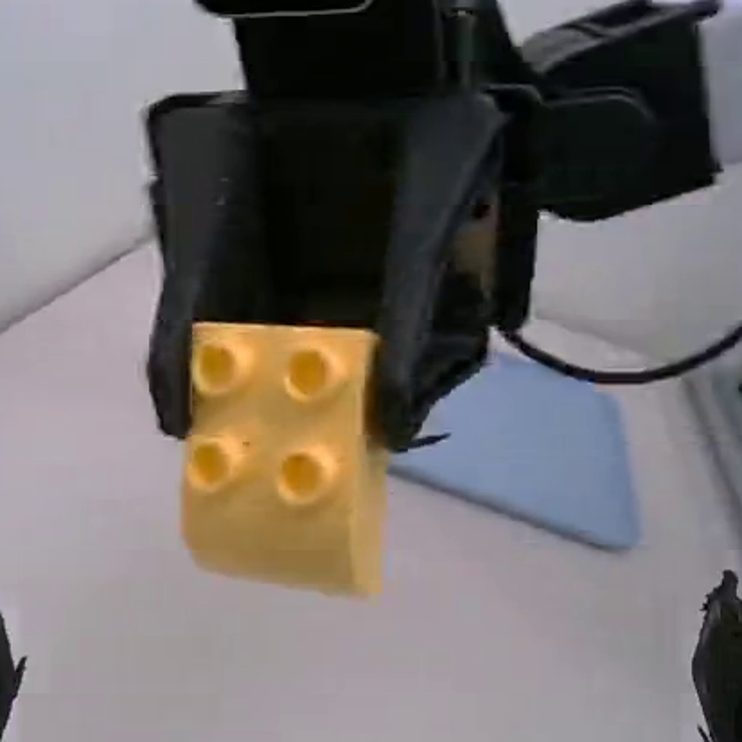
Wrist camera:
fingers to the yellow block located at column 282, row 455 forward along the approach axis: 0.027 meters
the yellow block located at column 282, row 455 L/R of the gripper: left
